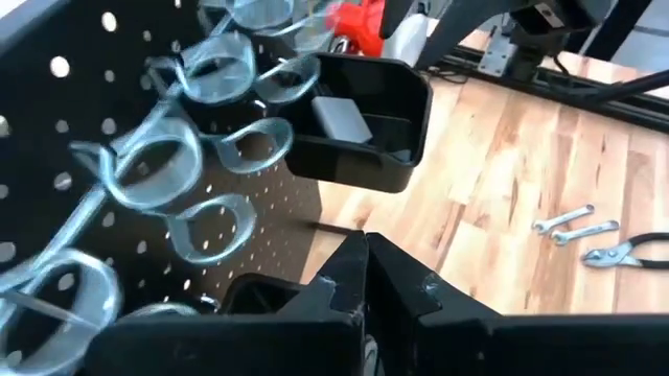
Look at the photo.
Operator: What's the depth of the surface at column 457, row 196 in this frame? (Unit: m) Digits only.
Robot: 0.564
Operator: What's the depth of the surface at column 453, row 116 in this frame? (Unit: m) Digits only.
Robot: 0.677
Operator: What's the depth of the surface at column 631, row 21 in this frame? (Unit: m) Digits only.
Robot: 0.997
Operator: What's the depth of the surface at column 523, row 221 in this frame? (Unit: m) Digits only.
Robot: 0.531
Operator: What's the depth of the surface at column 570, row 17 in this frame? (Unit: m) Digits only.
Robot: 0.204
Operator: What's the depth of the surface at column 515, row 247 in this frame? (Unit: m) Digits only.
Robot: 0.508
